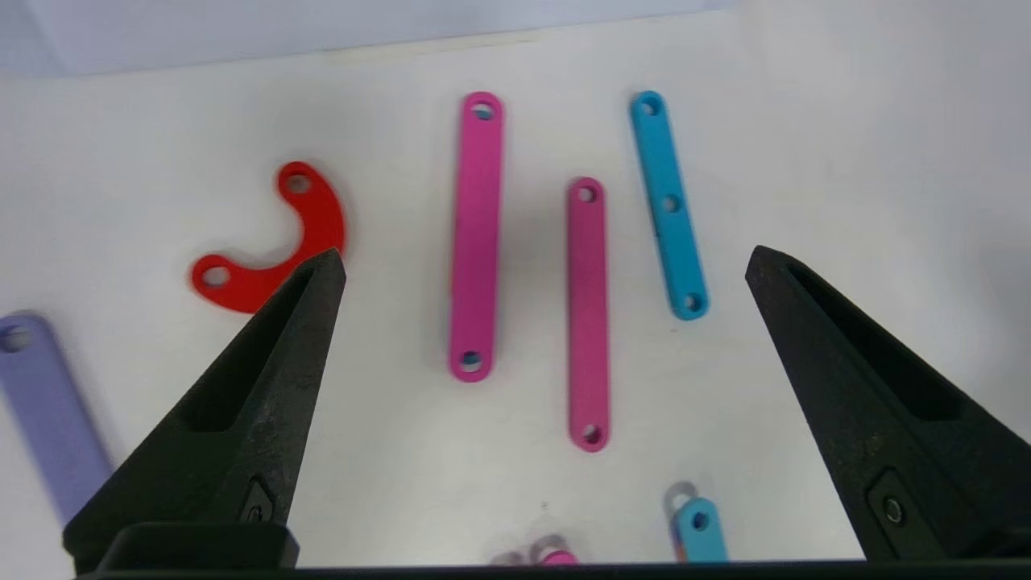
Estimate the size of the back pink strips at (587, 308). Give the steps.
Physical span ≈ 13.0 cm
Opposite edges: (587, 177), (589, 452)
Span in pixels = sqrt((589 - 587)^2 + (452 - 177)^2) = 275 px
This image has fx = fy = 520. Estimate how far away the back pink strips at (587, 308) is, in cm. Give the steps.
Depth = focal length * physical span / span in pixels = 520 * 13.0 / 275 = 24.6 cm
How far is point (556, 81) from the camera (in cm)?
26.5
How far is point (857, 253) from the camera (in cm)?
29.6
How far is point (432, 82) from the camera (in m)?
0.248
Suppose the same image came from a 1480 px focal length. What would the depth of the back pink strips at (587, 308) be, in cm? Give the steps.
Depth = focal length * physical span / span in pixels = 1480 * 13.0 / 275 = 70.0 cm
